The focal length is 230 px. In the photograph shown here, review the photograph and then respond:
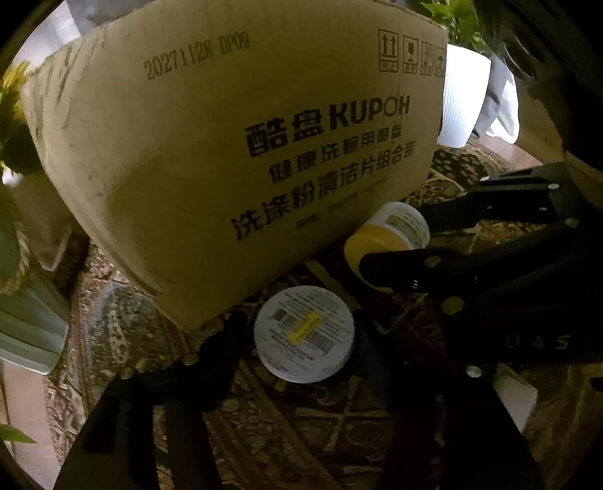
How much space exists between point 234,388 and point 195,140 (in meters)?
0.11

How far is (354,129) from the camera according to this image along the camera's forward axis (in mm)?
95

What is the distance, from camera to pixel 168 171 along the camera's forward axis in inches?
2.42

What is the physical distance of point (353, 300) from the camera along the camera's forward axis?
13.0cm

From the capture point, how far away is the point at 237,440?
0.279 ft

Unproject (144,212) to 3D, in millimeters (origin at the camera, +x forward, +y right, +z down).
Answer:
(64, -52, -15)

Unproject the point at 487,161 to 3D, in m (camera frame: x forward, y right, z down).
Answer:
(0.228, 0.271, -0.136)

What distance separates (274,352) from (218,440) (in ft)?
0.20

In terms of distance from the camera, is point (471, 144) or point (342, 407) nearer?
point (342, 407)

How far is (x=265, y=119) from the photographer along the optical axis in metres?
0.07

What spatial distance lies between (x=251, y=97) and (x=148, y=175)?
4.1 cm

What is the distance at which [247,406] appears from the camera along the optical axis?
9.7 cm

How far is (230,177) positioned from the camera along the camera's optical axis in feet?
0.25

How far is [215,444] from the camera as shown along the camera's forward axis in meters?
0.08

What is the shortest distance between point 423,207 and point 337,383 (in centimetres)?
11.2

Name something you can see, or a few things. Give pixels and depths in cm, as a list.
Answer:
- flat round tin (304, 334): 10.2 cm
- cardboard box (234, 143): 6.9 cm
- patterned rug (320, 426): 8.8 cm

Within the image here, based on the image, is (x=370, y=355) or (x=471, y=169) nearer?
(x=370, y=355)
